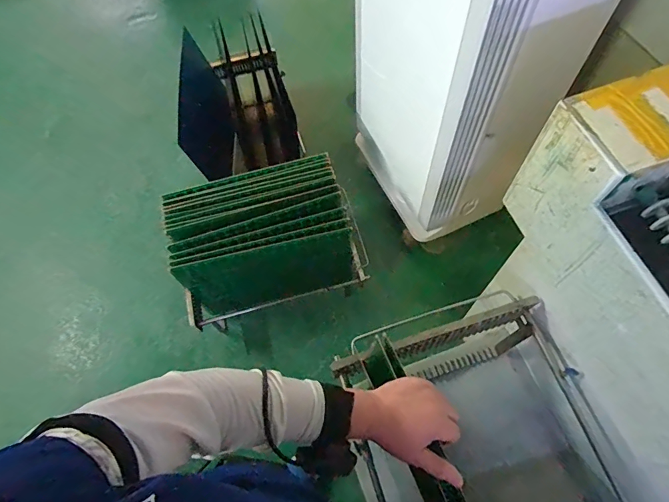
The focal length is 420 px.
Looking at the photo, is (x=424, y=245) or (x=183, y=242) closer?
(x=183, y=242)

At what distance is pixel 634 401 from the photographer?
0.666 metres

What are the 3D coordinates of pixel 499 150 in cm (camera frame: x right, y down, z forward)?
(51.6, -31.4, 131.4)

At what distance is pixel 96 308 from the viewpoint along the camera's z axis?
5.459ft

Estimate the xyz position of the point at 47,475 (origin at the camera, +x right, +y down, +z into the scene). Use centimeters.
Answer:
(-18.5, 14.5, 27.1)

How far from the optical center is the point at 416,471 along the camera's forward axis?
0.521 meters

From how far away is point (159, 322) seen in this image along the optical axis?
5.226ft

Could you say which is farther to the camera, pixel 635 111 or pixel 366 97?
pixel 366 97

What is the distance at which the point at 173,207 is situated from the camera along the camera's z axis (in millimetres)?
1343

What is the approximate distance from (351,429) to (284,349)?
1146 mm

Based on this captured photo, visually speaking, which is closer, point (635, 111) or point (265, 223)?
point (635, 111)

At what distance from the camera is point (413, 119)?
1562 mm

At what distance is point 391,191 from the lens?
5.602ft

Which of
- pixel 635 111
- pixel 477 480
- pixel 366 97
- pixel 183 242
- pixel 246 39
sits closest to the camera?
pixel 635 111

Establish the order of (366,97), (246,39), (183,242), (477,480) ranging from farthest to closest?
(246,39) > (366,97) > (183,242) > (477,480)

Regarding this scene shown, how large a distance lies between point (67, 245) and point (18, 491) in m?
1.792

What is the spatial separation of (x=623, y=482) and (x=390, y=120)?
127.2 centimetres

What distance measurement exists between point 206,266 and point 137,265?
0.466 metres

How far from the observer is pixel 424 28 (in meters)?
1.357

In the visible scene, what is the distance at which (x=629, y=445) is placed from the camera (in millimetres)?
716

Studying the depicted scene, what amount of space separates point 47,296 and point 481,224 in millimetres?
1820

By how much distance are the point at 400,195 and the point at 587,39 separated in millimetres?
809

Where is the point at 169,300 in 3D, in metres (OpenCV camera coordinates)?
(-0.641, 0.193, 1.633)
